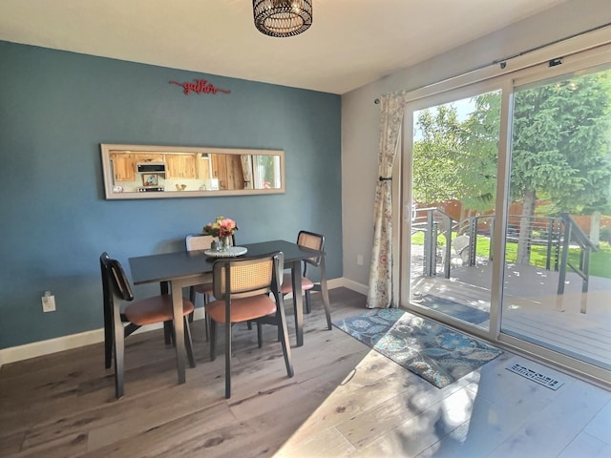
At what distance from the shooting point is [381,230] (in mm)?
3342

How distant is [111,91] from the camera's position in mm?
2678

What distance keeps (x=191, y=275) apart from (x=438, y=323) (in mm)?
2256

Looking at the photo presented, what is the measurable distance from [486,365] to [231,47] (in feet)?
10.1

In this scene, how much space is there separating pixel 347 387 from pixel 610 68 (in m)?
2.56

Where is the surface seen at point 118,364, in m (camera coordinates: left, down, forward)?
(1.18, 0.86, 2.02)

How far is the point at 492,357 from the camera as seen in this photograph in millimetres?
2385

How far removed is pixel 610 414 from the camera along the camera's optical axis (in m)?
1.76

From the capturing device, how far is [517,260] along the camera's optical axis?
99.1 inches

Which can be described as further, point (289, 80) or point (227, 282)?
point (289, 80)

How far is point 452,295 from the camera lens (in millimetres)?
3311

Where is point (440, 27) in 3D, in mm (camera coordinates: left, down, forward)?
(-971, -1451, 2289)

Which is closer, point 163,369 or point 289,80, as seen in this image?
point 163,369

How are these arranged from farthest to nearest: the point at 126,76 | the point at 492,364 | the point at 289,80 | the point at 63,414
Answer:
the point at 289,80
the point at 126,76
the point at 492,364
the point at 63,414

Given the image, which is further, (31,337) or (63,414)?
(31,337)

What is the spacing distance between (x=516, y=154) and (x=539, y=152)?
0.46ft

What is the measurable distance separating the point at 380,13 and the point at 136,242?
2.65m

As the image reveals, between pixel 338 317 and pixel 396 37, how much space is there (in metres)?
2.50

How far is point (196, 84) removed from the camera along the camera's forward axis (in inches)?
119

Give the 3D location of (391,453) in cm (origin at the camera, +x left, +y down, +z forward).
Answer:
(-42, 110, 155)

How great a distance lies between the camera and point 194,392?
81.8 inches

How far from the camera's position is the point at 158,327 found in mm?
3031

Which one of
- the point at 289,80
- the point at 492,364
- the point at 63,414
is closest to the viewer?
the point at 63,414
